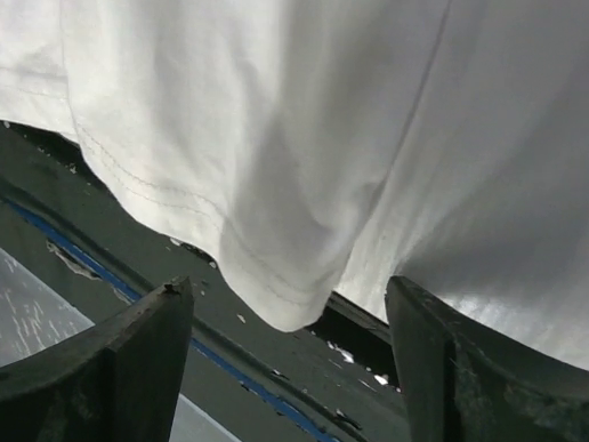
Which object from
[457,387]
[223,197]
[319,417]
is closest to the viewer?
[457,387]

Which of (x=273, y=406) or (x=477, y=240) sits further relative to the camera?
(x=273, y=406)

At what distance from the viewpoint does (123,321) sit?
10.4 cm

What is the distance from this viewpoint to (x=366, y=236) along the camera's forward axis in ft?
0.48

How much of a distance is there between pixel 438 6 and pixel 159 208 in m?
0.11

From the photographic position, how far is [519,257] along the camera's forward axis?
122 mm

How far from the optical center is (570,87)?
0.10m

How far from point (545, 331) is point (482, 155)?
5.2cm

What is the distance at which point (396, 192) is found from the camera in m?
0.13

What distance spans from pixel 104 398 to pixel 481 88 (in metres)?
0.10

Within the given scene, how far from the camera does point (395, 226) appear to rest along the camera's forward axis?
0.14 meters

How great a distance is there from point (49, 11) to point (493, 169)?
15.5cm

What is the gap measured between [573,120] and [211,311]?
16.5 cm

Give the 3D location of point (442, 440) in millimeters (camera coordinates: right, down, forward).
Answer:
(28, 42, 94)

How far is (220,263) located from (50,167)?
0.12 meters

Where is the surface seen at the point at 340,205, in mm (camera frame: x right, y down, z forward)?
(13, -5, 142)

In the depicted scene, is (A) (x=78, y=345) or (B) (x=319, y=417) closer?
(A) (x=78, y=345)

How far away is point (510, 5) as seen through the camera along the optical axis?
96mm

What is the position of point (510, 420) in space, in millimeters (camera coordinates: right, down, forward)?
(29, 26, 65)

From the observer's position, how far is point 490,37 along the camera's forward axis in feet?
0.33

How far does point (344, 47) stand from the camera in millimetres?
119

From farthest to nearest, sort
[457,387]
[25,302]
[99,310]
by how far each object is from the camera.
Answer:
[25,302] → [99,310] → [457,387]
